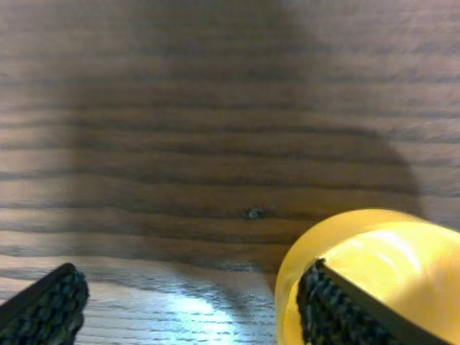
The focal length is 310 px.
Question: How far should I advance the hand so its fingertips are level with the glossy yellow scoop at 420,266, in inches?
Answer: 0.5 inches.

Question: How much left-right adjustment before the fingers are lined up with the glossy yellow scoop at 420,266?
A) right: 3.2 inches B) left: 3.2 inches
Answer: A)

